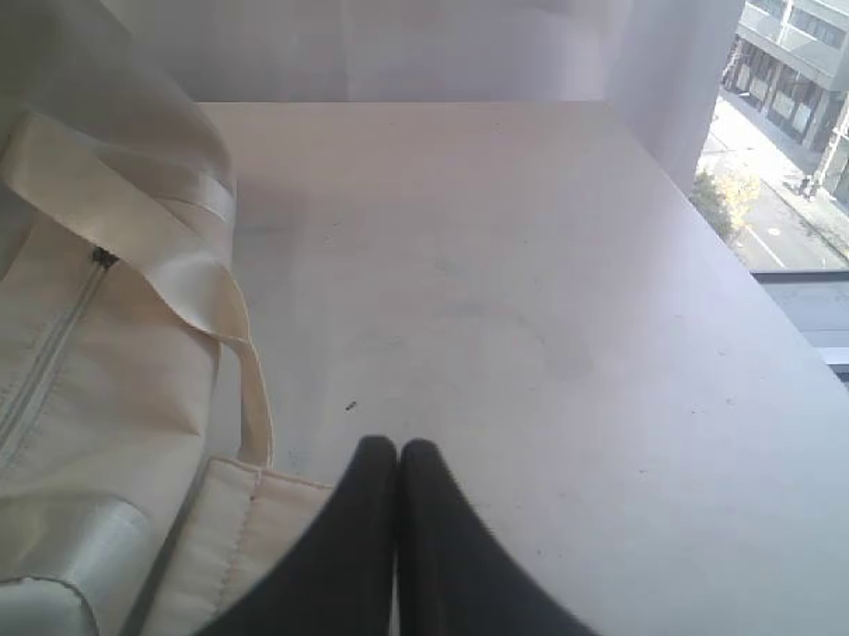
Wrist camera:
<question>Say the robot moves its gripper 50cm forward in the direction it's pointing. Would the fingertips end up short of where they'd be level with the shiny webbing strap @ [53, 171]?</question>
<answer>Nope.</answer>
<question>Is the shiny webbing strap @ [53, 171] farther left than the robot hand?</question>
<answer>Yep.</answer>
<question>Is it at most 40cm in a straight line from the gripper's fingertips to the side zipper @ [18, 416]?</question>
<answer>Yep.</answer>
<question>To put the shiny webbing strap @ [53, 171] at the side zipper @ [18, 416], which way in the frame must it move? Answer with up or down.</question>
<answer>down</answer>
